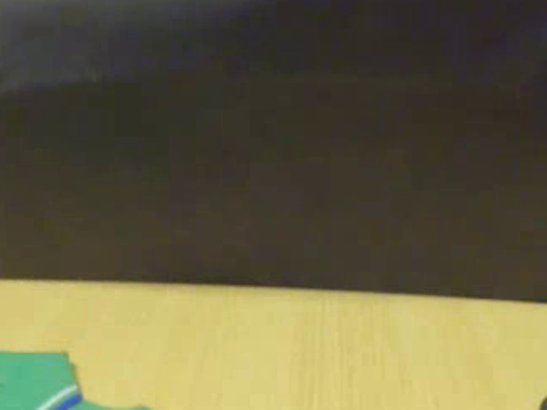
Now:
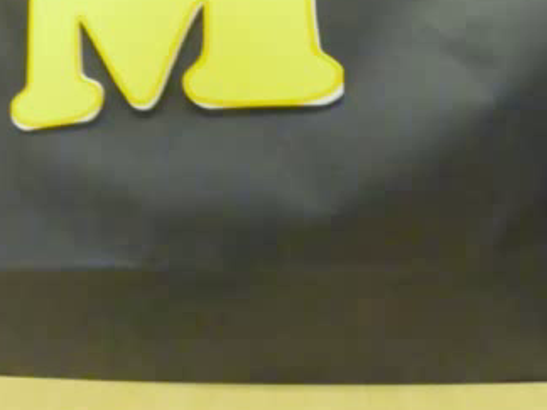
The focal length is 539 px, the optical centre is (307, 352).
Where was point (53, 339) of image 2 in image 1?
out of view
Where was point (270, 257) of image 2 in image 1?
[178, 67]
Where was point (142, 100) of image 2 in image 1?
out of view
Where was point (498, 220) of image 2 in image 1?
out of view
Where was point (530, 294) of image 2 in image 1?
out of view
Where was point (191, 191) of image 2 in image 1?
out of view
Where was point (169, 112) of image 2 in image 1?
out of view
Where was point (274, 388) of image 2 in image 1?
[191, 293]
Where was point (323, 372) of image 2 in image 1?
[268, 269]
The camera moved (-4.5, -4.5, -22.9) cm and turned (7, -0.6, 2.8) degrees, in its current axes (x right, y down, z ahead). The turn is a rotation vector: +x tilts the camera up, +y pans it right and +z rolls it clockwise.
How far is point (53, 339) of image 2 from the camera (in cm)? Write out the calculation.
In image 1: out of view, so can't triangulate
Depth by eye ≈ 60.0 cm
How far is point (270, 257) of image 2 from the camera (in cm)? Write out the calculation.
In image 1: (178, 67)
Lens distortion: too large to triangulate
Depth by eye ≈ 51.8 cm
